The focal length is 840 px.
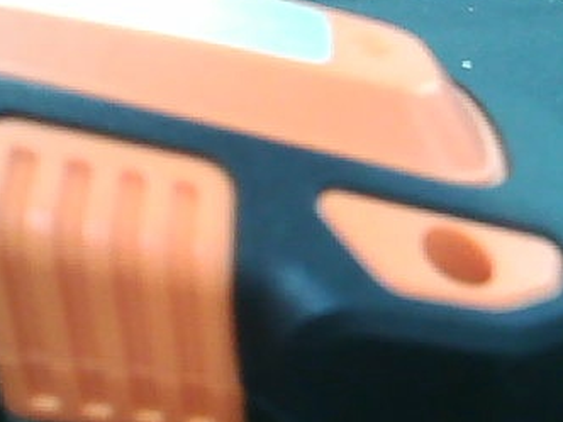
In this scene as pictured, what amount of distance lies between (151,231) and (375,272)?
0.058 ft

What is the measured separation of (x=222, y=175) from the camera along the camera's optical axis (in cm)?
7.0

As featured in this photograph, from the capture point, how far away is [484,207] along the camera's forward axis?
7.1 centimetres

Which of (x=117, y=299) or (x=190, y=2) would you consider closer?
(x=117, y=299)

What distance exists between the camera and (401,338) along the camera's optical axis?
0.063 meters

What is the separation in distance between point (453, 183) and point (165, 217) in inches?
0.99

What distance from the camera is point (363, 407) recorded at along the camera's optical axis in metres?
0.065

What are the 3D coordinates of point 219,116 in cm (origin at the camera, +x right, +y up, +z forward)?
(-0.5, 0.8, 7.2)

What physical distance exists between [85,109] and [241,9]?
0.026 meters

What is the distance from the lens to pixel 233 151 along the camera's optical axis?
70 mm

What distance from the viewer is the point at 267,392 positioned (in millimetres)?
67

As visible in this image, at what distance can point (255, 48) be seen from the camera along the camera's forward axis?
78 millimetres

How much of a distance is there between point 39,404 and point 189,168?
0.076ft

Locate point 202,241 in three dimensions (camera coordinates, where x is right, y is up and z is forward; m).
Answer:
(-0.006, -0.002, 0.066)

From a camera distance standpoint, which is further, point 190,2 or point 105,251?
point 190,2

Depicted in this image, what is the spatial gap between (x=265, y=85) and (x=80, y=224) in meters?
0.021

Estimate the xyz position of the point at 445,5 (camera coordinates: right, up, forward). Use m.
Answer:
(0.131, 0.164, 0.671)

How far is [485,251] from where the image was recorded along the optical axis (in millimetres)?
69

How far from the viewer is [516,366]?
63mm

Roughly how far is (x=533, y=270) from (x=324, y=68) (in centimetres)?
2.7
